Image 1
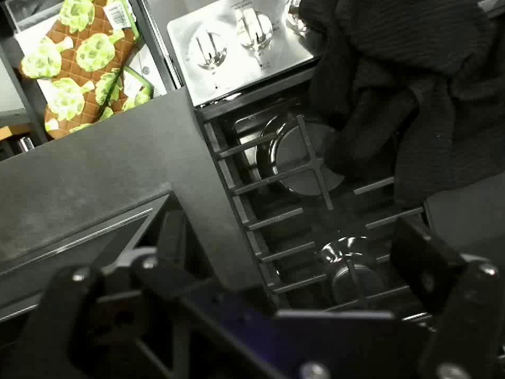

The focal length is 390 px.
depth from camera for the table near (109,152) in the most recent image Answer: It's roughly 634 millimeters from the lens.
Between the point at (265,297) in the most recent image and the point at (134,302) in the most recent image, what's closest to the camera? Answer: the point at (134,302) in the most recent image
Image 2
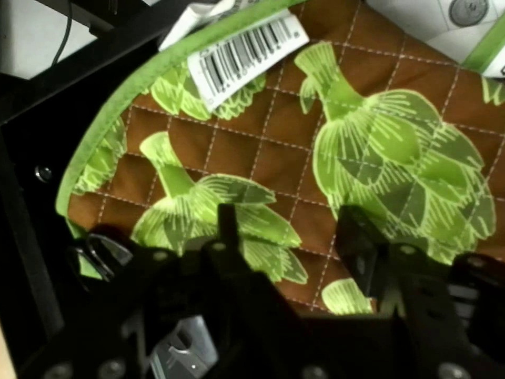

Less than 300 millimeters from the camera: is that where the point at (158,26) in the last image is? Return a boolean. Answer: True
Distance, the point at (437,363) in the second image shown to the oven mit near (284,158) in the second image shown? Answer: About 106 millimeters.
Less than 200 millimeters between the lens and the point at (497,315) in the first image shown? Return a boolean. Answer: True
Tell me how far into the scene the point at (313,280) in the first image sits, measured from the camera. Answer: Close to 617 millimeters.
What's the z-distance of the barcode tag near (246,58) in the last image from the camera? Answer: 158 millimeters.
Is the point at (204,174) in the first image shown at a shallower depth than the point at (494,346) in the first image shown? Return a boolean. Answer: False
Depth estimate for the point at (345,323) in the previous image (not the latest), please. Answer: Depth: 97 millimeters.
